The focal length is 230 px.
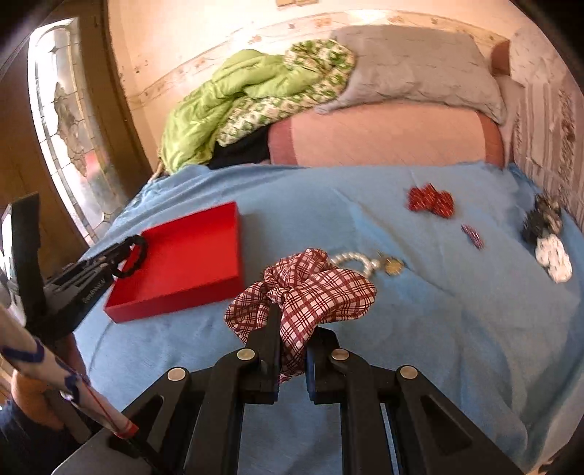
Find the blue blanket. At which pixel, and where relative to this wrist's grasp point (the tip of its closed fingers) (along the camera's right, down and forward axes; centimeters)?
(402,311), offset (12.5, 2.9, 9.0)

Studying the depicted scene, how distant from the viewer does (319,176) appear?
0.562 meters

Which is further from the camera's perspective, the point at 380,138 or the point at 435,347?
the point at 380,138

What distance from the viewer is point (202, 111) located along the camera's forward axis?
66.9 centimetres

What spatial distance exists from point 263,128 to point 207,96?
26.2 centimetres

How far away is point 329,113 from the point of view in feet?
1.912

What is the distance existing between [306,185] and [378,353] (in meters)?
0.434

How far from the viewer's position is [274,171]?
2.148ft

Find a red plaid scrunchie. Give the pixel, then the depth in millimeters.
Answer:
[310, 289], 108 millimeters

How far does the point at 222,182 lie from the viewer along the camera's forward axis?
0.646 metres

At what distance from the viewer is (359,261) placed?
0.298 metres

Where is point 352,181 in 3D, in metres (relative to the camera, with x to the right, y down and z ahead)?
(0.156, -0.170, 0.505)

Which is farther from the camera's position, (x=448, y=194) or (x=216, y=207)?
(x=216, y=207)

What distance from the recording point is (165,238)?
456 mm

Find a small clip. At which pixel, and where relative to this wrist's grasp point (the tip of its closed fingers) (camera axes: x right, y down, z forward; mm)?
(473, 236), offset (294, -62, 137)

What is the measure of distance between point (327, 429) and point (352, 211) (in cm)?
34.8

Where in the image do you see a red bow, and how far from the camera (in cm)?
[431, 201], 32.2 cm

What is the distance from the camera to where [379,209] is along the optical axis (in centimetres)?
38.4

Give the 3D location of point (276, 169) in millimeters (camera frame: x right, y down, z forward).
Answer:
(-36, -255, 661)

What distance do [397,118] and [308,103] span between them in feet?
0.917

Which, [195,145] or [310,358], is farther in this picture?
[195,145]
